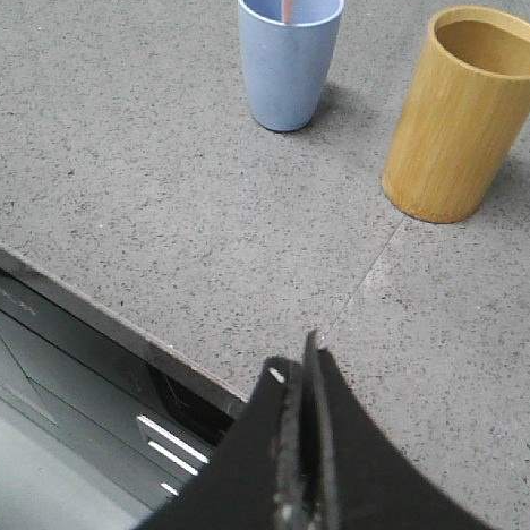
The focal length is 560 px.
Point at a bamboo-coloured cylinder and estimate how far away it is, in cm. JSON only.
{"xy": [480, 87], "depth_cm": 33.0}
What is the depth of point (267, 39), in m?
0.40
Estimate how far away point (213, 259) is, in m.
0.39
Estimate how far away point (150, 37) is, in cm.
54.9
